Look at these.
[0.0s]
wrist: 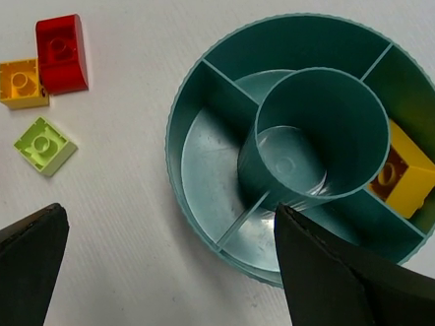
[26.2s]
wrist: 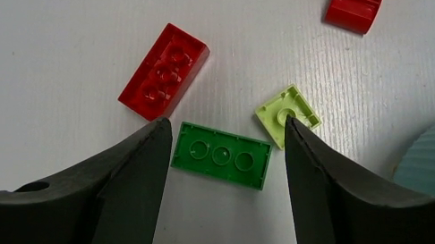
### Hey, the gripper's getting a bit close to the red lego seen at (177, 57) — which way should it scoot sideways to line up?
Left.

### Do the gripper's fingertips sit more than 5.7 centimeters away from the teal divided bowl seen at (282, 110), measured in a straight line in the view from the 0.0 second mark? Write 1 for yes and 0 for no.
1

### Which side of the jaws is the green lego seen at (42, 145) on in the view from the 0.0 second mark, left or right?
Left.

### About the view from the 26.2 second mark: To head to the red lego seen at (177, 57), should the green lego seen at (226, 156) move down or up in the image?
Up.

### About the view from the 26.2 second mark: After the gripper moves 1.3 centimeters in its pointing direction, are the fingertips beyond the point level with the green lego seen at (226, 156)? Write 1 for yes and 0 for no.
0

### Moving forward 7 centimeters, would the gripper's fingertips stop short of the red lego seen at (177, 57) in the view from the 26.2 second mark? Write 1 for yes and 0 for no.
1

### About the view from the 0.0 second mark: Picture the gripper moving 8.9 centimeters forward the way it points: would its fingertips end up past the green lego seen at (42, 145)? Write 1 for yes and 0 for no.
0

